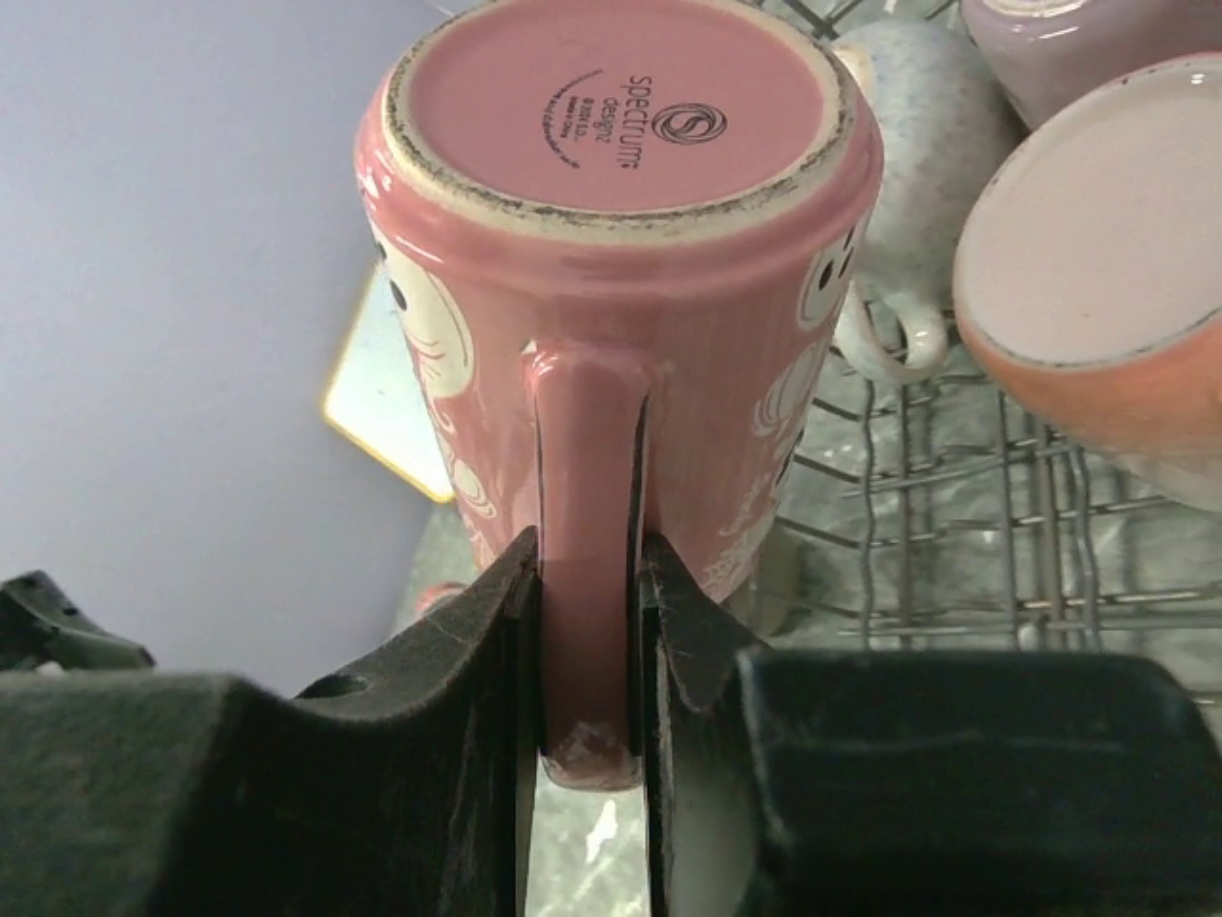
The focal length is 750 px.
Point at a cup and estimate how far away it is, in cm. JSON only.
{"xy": [1089, 266], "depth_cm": 16.5}
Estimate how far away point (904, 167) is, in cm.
24.6
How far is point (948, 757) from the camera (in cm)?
3.6
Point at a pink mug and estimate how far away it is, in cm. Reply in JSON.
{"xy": [617, 218], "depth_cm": 10.0}
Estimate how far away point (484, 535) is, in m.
0.158
